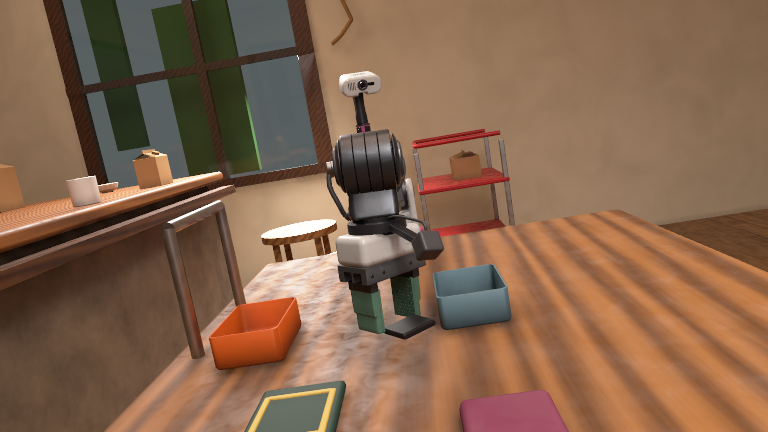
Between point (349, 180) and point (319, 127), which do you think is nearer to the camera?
point (349, 180)

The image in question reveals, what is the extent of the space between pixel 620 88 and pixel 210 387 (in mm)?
4186

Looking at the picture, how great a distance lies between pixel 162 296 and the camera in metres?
2.127

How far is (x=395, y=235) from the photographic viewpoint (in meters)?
0.632

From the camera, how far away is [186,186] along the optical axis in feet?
7.884

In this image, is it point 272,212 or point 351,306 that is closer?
point 351,306

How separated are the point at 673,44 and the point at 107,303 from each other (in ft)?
13.647

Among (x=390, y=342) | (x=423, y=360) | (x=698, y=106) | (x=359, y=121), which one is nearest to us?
(x=423, y=360)

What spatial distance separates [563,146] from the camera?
14.002 feet

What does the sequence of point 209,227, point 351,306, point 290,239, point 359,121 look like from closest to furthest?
point 351,306
point 359,121
point 209,227
point 290,239

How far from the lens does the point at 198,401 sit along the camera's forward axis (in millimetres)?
680

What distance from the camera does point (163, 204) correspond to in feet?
7.422

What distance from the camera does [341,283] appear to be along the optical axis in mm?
1097

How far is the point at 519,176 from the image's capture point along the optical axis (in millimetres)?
4322

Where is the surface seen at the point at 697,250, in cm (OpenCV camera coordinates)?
(52.8, 5.8, 92.3)

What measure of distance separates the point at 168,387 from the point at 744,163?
4.700 meters

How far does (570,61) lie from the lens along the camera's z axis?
4.157 m

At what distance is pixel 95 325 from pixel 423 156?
301.1 cm

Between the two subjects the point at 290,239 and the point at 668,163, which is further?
the point at 668,163

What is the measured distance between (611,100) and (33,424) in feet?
13.447

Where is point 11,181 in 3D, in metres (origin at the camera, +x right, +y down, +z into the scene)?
(-1.735, -0.161, 2.551)

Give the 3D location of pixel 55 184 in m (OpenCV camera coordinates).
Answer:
(-2.693, -0.258, 4.490)

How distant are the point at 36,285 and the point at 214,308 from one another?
1.177 meters
